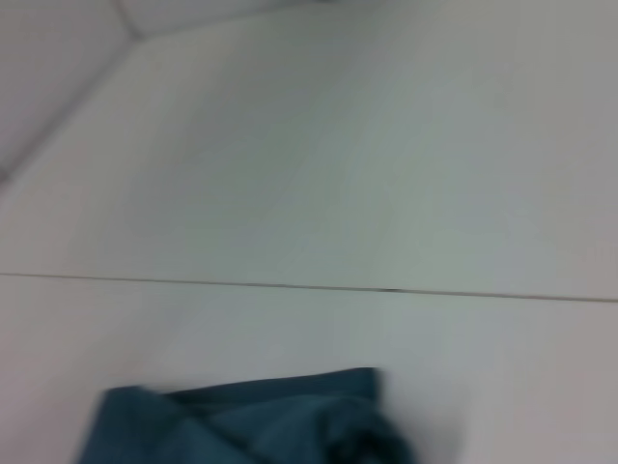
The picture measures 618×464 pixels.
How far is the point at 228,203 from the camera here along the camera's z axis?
2.408ft

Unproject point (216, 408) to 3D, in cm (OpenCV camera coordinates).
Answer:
(-8.1, 14.3, 48.7)

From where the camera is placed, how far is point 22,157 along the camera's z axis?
1.038 m

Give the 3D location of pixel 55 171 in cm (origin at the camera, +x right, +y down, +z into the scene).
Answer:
(-44.6, -10.9, 101.7)

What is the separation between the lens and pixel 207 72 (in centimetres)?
106.5

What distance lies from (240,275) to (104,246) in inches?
9.76

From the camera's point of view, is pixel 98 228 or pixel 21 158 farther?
pixel 21 158

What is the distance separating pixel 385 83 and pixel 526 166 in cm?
28.1

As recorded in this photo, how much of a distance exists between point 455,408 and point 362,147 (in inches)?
14.39

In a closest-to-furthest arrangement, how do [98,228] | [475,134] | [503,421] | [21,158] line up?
[503,421] < [475,134] < [98,228] < [21,158]

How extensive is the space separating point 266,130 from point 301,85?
0.107m

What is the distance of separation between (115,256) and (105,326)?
0.122 meters

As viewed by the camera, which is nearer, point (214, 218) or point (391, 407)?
point (391, 407)

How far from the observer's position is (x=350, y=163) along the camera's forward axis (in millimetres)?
692

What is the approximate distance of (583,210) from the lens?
0.507 metres

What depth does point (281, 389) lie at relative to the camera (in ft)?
1.558

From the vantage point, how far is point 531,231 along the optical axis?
20.19 inches

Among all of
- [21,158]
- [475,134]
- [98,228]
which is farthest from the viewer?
[21,158]

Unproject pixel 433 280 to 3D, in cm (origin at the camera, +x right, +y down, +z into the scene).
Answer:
(10.5, 4.0, 51.7)

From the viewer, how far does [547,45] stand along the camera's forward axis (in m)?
0.699

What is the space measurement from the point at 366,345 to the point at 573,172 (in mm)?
250

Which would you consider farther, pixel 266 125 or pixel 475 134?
pixel 266 125

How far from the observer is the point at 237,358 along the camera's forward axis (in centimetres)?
54.1
